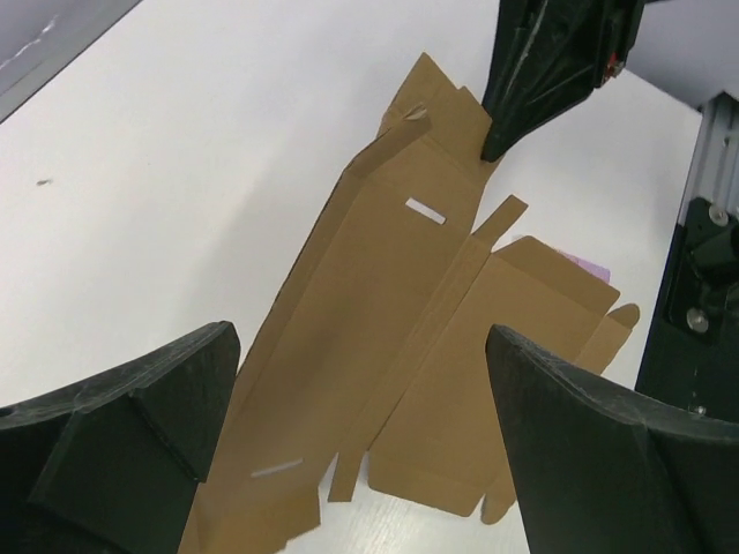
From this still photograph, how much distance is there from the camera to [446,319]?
339 mm

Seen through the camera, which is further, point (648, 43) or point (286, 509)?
point (648, 43)

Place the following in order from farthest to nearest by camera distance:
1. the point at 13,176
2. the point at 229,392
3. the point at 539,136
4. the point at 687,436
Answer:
the point at 539,136 > the point at 13,176 > the point at 229,392 > the point at 687,436

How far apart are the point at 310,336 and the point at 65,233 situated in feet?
0.99

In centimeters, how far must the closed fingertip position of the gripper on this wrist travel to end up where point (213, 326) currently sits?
4.6

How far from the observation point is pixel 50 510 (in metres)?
0.07

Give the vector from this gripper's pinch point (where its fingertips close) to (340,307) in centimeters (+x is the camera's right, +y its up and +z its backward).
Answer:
(-1.6, 0.1, -11.7)

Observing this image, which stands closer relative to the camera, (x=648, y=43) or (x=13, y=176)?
(x=13, y=176)

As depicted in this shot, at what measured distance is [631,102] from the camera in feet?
2.09

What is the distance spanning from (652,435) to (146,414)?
9.0cm

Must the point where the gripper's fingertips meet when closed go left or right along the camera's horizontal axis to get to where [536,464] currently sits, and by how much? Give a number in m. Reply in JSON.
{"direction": "right", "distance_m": 0.041}

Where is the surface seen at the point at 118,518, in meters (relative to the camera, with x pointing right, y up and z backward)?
(-0.047, -0.044, -0.082)

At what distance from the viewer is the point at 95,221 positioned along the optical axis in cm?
42.5

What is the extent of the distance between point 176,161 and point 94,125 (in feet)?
0.29

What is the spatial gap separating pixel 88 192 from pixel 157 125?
9.9cm

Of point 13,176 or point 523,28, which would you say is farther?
point 13,176

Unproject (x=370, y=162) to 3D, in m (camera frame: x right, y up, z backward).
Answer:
(-0.002, 0.056, -0.214)

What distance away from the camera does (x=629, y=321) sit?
0.40 metres

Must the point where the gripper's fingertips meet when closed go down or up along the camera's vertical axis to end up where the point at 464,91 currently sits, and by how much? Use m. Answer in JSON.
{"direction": "up", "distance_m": 0.118}

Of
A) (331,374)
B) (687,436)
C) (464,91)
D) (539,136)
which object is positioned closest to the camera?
(687,436)

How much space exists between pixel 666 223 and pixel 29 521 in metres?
0.68

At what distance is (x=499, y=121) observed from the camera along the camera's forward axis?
270 millimetres

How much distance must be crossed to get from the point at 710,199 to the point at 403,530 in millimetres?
588

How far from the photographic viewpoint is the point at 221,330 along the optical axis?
13.4cm

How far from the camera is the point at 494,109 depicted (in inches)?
10.61

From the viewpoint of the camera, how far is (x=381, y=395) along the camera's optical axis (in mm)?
350

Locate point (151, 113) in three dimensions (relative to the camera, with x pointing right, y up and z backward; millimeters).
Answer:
(-234, 176, -471)
